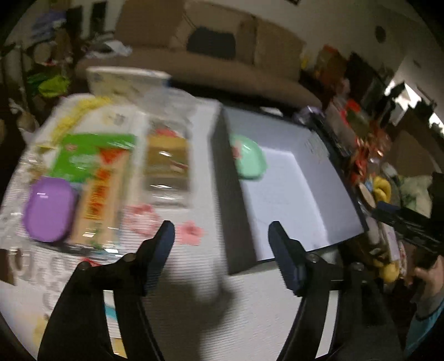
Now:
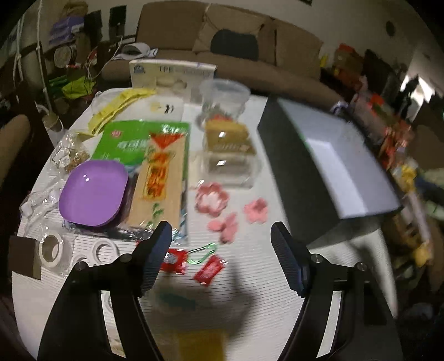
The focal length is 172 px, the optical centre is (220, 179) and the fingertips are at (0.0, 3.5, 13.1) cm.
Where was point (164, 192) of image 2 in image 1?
[102, 212]
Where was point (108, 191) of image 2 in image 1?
[58, 208]
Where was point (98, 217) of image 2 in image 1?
[50, 232]
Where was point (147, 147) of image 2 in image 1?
[94, 163]
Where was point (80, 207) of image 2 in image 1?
[37, 223]
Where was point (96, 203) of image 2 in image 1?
[49, 220]
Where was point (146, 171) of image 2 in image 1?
[89, 189]
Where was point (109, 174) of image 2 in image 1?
[60, 191]
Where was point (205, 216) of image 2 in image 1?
[137, 236]
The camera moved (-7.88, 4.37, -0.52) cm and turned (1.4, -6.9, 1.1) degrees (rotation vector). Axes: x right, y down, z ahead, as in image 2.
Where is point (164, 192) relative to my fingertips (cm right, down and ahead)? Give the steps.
In image 1: (102, 212)
Lens distortion: too large to triangulate
Estimated depth: about 26.2 cm
Right of the camera: about -8.9 cm
Down from the camera: about 2.1 cm
From the fingertips = (right, down, depth) - fingertips = (-8.9, 2.1, 26.2) - (0.0, 3.5, 13.1) = (-8.9, -1.4, 13.1) cm
Between the fingers? no
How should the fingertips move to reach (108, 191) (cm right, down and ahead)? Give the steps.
In image 1: (58, 208)
Lens distortion: too large to triangulate
Estimated depth: about 24.0 cm
Right of the camera: about -18.6 cm
Down from the camera: about 1.9 cm
From the fingertips = (right, down, depth) - fingertips = (-18.6, 1.9, 24.0) - (0.0, 3.5, 13.1) = (-18.6, -1.6, 10.9) cm
Between the fingers? no
